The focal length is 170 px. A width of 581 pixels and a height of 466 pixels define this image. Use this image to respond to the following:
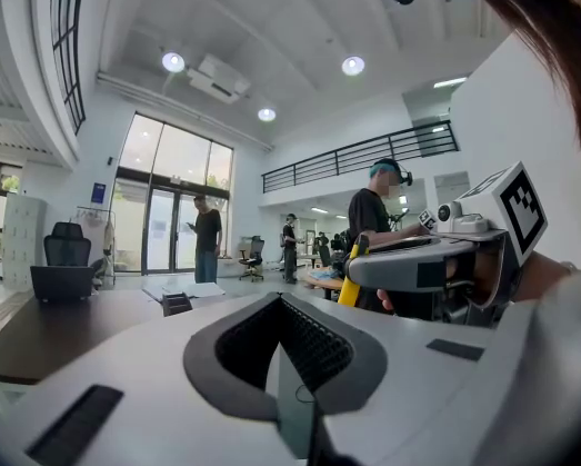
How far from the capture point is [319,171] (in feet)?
14.939

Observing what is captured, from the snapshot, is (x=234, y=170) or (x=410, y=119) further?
(x=234, y=170)

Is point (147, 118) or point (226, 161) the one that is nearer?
point (147, 118)

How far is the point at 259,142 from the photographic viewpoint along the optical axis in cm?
528.8

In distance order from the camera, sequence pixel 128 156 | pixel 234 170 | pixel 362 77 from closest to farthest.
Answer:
1. pixel 128 156
2. pixel 362 77
3. pixel 234 170

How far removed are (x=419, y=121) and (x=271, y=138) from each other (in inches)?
191.79

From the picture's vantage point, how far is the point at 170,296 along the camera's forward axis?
59.2 centimetres

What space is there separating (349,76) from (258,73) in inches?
98.32

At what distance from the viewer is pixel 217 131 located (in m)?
4.452

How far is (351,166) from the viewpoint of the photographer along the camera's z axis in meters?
3.980

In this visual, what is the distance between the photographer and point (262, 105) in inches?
174.91

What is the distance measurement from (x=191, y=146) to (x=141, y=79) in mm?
2372

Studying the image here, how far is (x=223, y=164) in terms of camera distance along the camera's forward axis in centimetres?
491.7

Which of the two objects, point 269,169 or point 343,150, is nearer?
point 343,150

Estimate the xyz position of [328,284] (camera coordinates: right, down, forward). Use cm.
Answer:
(30.9, 42.0, 135.6)

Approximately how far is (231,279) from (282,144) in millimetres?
4724

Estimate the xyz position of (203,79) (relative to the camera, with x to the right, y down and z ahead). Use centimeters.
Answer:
(-205.3, -367.3, 274.5)

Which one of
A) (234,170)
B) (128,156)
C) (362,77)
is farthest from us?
(234,170)

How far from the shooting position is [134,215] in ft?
9.991

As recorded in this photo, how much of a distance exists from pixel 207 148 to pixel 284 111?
9.771 ft

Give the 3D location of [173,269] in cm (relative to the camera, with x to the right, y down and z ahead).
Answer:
(-307.7, 105.6, 388.6)

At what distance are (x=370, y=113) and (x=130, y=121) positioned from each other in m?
6.198

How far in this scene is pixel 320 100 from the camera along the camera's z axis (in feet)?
14.067
